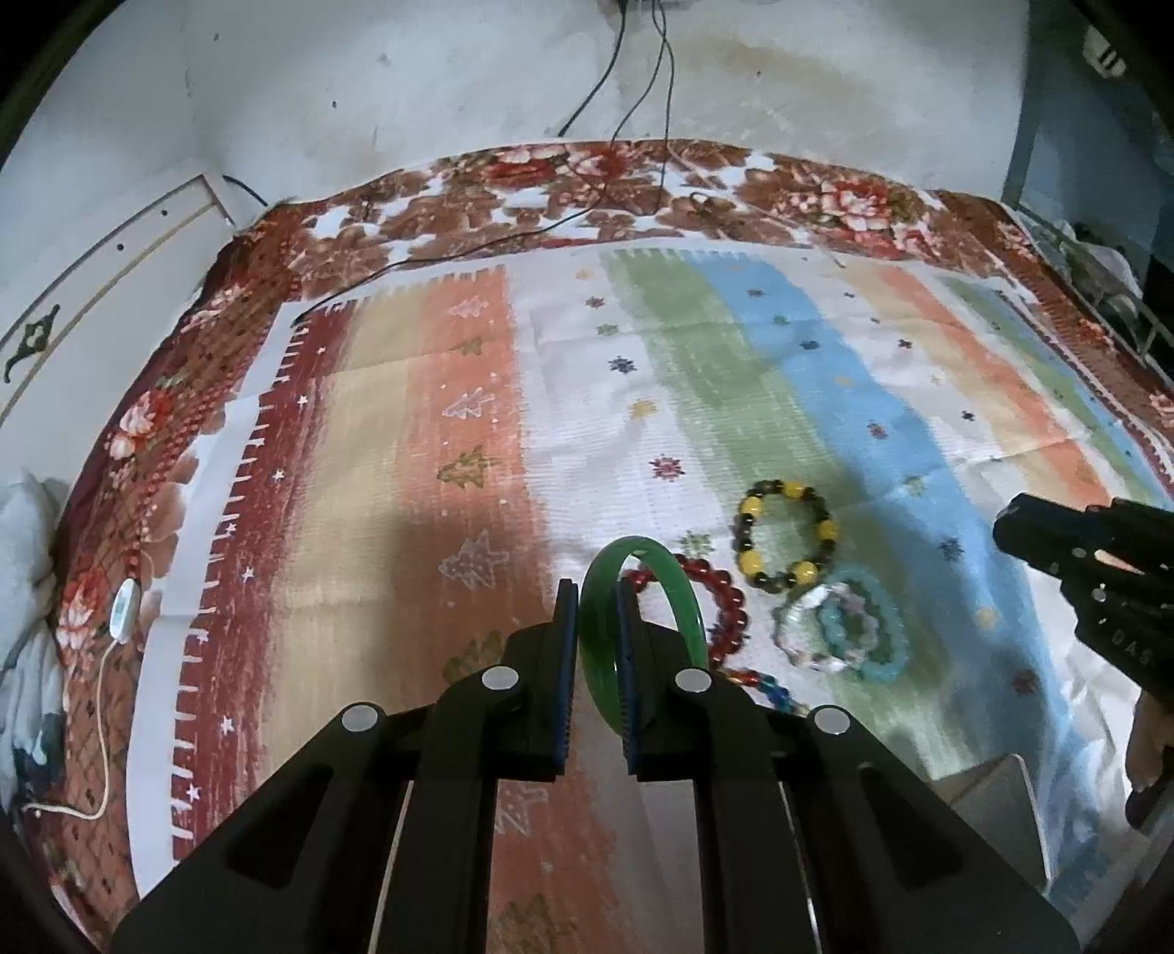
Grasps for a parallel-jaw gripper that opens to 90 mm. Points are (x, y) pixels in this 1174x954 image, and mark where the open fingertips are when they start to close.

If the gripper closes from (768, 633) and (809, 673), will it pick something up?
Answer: No

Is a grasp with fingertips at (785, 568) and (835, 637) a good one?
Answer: Yes

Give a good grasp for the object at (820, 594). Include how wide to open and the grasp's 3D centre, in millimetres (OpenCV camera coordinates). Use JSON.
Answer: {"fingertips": [[806, 583], [823, 616]], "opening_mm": 23, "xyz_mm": [128, 66, 233]}

